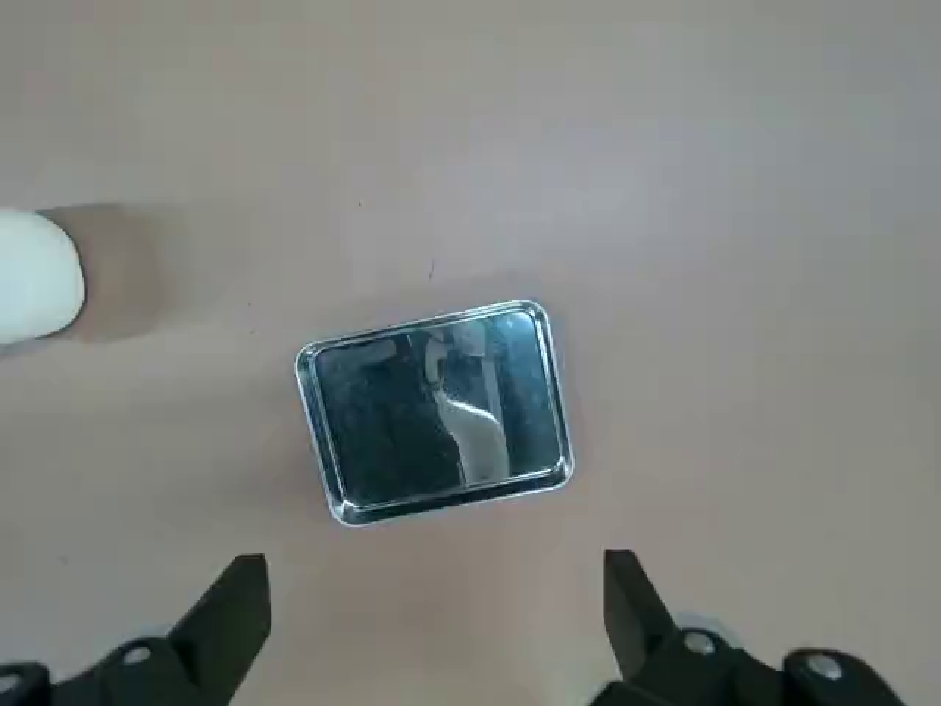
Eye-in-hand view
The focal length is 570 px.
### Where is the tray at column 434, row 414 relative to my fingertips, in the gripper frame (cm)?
3.3 cm to the left, 5.8 cm down, 44.2 cm forward.

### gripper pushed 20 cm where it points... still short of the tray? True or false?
True.

